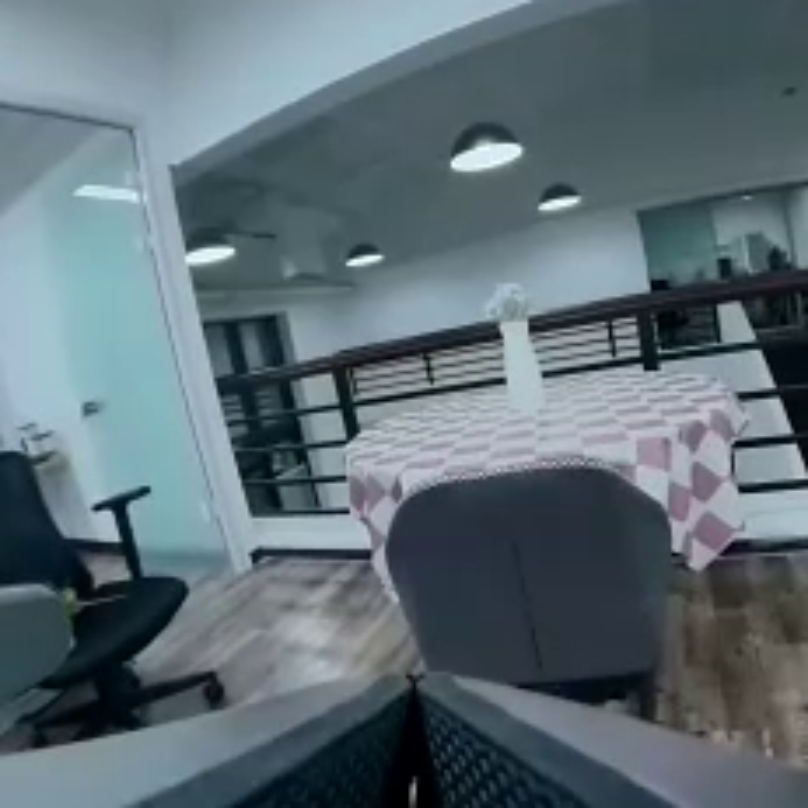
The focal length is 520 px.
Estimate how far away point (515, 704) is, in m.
0.09
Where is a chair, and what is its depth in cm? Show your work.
Location: (526, 571)
Edge pixels: (390, 568), (666, 592)
Size in pixels = sqrt((666 - 390)^2 + (592 - 568)^2) = 277 px
Real size ≈ 40.7 cm
Distance = focal length * real size / size in pixels = 520 * 40.7 / 277 = 76.4 cm
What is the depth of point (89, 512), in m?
3.07
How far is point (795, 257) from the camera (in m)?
5.61
